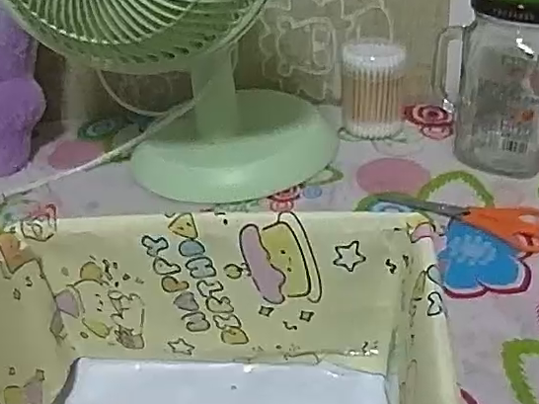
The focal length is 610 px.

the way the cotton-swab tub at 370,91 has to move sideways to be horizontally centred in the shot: left.
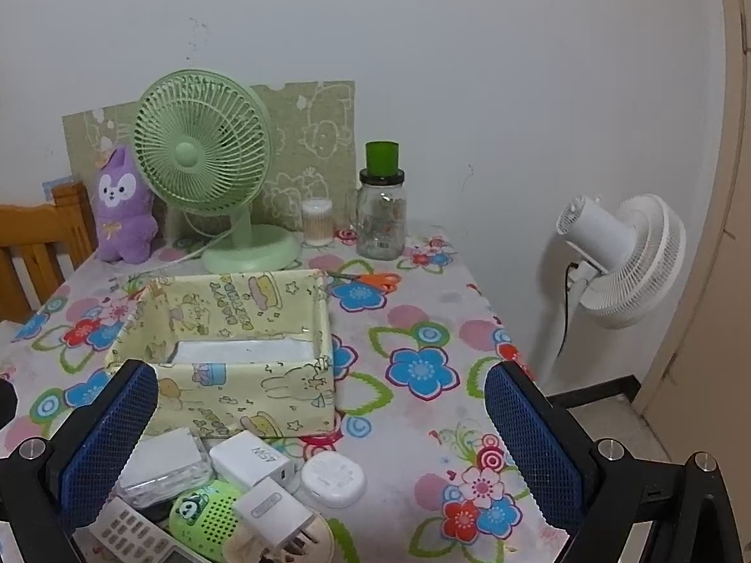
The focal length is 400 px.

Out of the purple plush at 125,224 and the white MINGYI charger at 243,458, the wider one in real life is the purple plush.
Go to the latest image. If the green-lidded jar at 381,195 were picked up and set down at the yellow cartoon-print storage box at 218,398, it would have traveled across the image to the left.
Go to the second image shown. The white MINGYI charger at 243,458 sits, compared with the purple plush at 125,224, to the right in the photo.
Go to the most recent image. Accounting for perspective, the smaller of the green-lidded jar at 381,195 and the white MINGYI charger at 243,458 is the white MINGYI charger.
